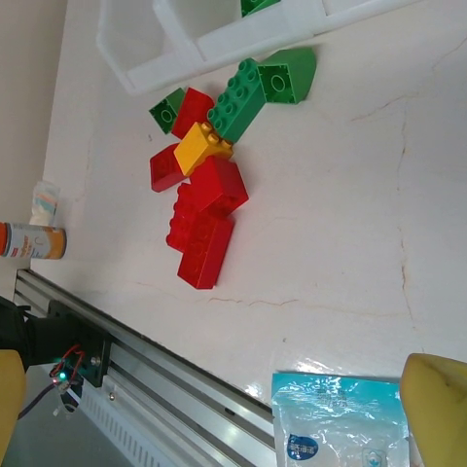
Operator: In the image, should the green brick located at <288, 72> move up or down to reach the yellow lego located at <201, 143>?
Robot: down
Operator: The red lego located at <197, 104> is the target. Which way does the green brick located at <288, 72> have to move in the image to reach it, right or left?
Robot: left
Operator: For a robot that picked up the yellow lego located at <201, 143>, which way would it carry it to reach the green brick located at <288, 72>, left or right in the frame?
Robot: right
Operator: Is the measured width of the green brick located at <288, 72> below 90 mm? Return a boolean.
Robot: true
